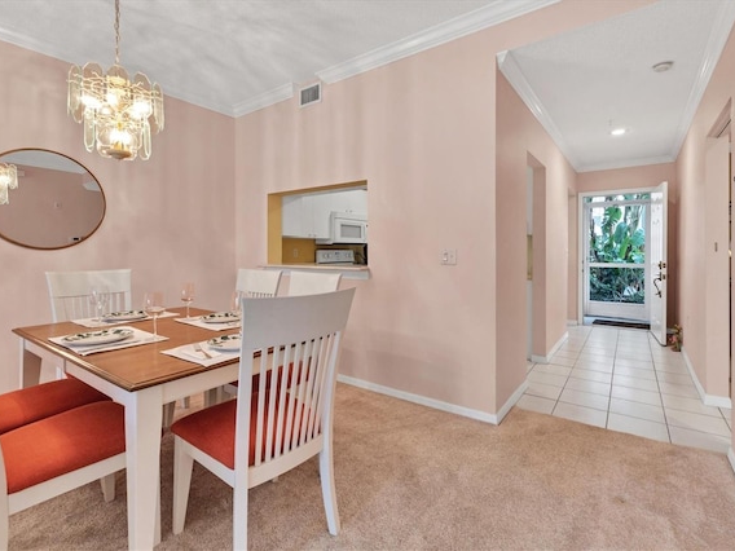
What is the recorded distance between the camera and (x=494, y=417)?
2480 millimetres

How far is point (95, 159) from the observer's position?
10.3ft

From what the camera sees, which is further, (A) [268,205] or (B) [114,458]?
(A) [268,205]

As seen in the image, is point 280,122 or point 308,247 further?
point 308,247

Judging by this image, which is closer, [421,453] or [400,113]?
[421,453]

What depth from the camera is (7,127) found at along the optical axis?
2.73 m

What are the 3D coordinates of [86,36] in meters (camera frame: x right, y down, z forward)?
(-2.00, -1.70, 2.75)

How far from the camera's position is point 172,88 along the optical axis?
354 cm

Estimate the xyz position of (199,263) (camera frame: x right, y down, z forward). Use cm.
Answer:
(-169, -12, 387)

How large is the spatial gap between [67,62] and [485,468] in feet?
13.4

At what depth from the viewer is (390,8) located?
2.37 metres

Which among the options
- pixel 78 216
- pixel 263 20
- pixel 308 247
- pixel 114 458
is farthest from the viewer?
pixel 308 247

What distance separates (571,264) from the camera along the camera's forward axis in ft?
19.1

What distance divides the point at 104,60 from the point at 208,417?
3.12 m

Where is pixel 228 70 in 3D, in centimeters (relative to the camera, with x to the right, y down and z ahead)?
(-117, -173, 324)

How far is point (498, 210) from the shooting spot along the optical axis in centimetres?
249

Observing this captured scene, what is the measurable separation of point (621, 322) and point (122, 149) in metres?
6.77

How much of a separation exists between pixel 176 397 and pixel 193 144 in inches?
127

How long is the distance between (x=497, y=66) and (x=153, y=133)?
2961 millimetres

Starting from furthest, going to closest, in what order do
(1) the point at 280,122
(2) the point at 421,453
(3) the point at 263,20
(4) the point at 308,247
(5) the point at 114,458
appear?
(4) the point at 308,247 → (1) the point at 280,122 → (3) the point at 263,20 → (2) the point at 421,453 → (5) the point at 114,458

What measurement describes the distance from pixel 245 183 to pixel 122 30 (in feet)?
5.37

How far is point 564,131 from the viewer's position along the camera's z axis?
402cm

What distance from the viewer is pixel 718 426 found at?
7.86 ft
